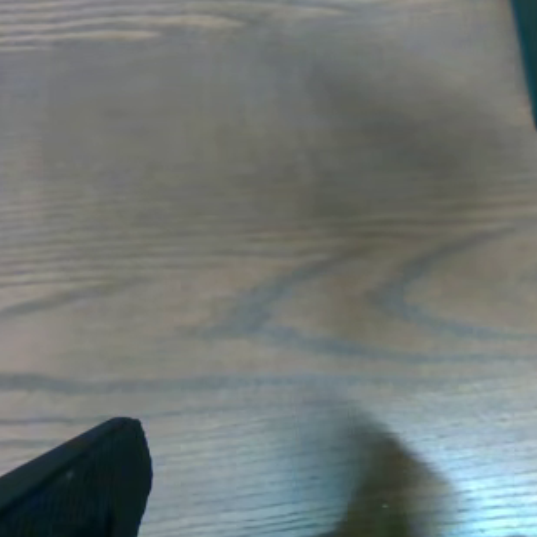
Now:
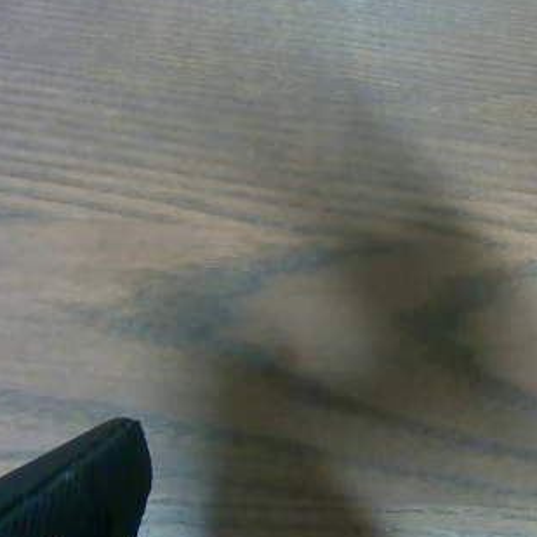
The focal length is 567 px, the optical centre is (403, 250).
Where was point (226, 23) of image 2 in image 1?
[220, 123]
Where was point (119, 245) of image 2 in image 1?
[195, 286]
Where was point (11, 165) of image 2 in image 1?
[119, 251]
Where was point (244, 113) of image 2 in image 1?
[247, 185]
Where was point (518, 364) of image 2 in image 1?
[442, 308]
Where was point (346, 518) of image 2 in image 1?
[358, 411]
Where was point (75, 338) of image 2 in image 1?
[187, 344]
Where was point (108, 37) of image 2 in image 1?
[149, 151]
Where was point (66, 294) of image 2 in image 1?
[175, 321]
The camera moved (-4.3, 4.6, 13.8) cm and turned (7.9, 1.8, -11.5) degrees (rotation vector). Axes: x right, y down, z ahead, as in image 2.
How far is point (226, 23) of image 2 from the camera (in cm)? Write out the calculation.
Match in image 1: (220, 123)
Lens distortion: small
With the camera's turn undone = (220, 123) rotated by (-7.9, -1.8, 11.5) degrees = (226, 167)
Shift in y = 167 - 23 = 144 px
Pixels from centre = 167 - 250 = -83 px
Depth = (focal length × move down - pixels from centre × move ahead) / shift = (567 × 4.6 - (-83) × 13.8) / 144 = (2608.2 - (-1145.4)) / 144 = 3753.6 / 144 = 26.1 cm
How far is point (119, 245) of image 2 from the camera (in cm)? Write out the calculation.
Match in image 1: (195, 286)
Lens distortion: small
With the camera's turn undone = (195, 286) rotated by (-7.9, -1.8, 11.5) degrees = (161, 321)
Shift in y = 321 - 245 = 76 px
Pixels from centre = 321 - 250 = 71 px
Depth = (focal length × move down - pixels from centre × move ahead) / shift = (567 × 4.6 - 71 × 13.8) / 76 = (2608.2 - 979.8) / 76 = 1628.4 / 76 = 21.4 cm
